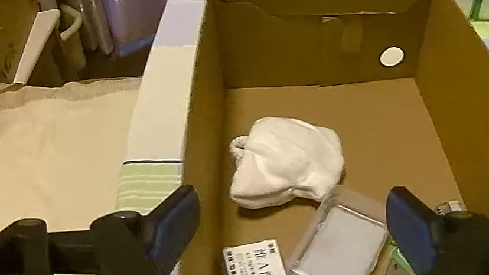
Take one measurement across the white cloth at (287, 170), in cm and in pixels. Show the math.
Actual span ≈ 7.0 cm
Edge pixels: (287, 118), (287, 202)
Span in pixels = 202 - 118 = 84 px
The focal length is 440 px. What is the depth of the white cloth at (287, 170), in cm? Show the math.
Distance = focal length · actual span / span in pixels = 440 · 7.0 / 84 = 36.7 cm
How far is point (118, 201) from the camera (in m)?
0.363
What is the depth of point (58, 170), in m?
0.706
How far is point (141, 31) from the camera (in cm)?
174.4
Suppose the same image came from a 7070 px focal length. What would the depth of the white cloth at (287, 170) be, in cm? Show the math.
Distance = focal length · actual span / span in pixels = 7070 · 7.0 / 84 = 589.2 cm
